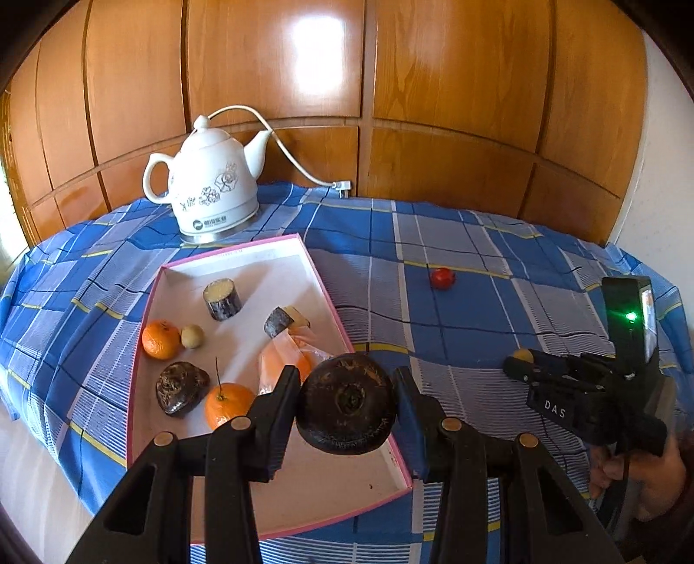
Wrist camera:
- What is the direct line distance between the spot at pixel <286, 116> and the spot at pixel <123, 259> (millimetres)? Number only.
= 398
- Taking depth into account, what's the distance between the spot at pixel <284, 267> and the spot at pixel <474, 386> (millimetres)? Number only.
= 248
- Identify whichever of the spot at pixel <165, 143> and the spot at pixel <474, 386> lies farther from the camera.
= spot at pixel <165, 143>
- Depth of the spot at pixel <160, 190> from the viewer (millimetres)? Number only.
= 530
